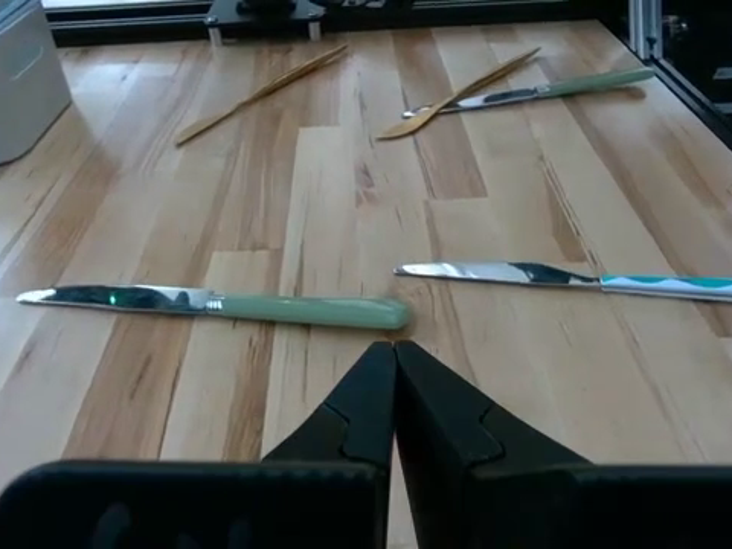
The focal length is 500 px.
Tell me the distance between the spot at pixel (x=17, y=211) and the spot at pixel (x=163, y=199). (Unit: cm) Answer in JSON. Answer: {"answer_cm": 10.2}
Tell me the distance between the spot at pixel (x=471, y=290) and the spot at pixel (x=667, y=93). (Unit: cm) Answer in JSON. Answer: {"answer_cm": 29.2}
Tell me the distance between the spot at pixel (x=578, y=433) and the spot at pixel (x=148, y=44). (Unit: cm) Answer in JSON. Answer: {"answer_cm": 56.4}
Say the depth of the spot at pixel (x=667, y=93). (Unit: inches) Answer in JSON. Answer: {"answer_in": 16.5}
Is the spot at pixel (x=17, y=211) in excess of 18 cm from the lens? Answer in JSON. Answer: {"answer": true}
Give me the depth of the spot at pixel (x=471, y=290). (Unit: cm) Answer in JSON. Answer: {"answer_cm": 27.1}
